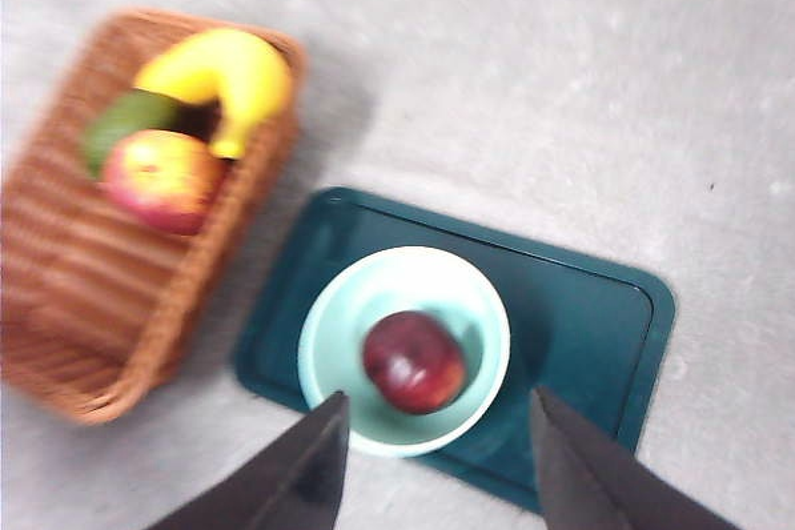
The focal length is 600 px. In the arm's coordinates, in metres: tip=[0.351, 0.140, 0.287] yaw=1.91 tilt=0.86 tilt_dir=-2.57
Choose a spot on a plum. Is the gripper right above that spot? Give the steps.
Plum: at (414, 362)
Where the gripper would land: (545, 509)
Gap right in the image ≈ -0.061 m
Gap up in the image ≈ 0.071 m
Image right, in the arm's axes = (cos(yaw), sin(yaw)) = (cos(1.91), sin(1.91)) = (-0.333, 0.943)
Image up, in the arm's axes = (-sin(yaw), cos(yaw)) = (-0.943, -0.333)
Move = gap right × image right + gap up × image up = -0.061 × (-0.333, 0.943) + 0.071 × (-0.943, -0.333) = (-0.047, -0.081) m
Goal = tip + move = (0.351, 0.140) + (-0.047, -0.081) = (0.304, 0.059) m
Length of the move = √((-0.047)² + (-0.081)²) = 0.094 m
Lined up (within 0.02 m)? 0.094 ≥ 0.02, so no
